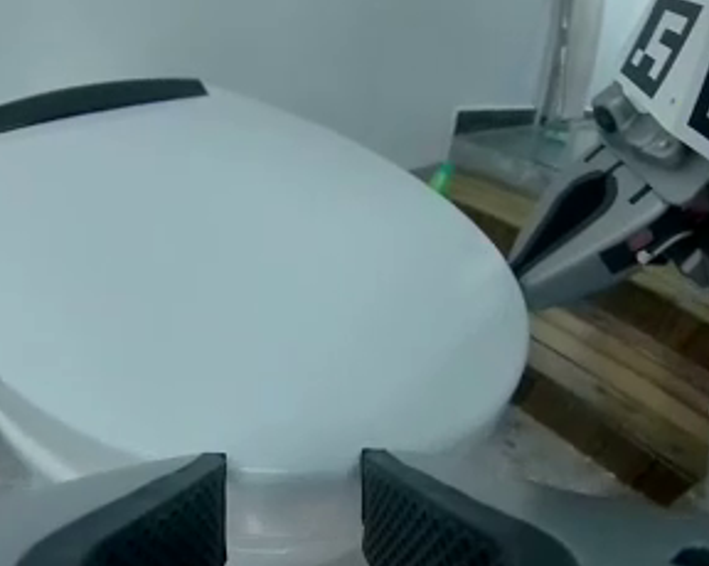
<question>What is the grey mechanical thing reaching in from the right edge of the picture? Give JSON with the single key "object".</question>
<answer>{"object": "another robot gripper"}</answer>
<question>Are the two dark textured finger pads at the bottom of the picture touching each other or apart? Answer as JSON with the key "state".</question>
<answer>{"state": "apart"}</answer>
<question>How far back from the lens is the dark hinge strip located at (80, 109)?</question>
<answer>300 millimeters.</answer>
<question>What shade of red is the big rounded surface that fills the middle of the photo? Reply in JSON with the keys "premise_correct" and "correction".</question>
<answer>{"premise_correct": false, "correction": "The big rounded surface is not red; it is white."}</answer>
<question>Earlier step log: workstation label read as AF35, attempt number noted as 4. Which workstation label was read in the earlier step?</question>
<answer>The workstation label was read as AF35.</answer>
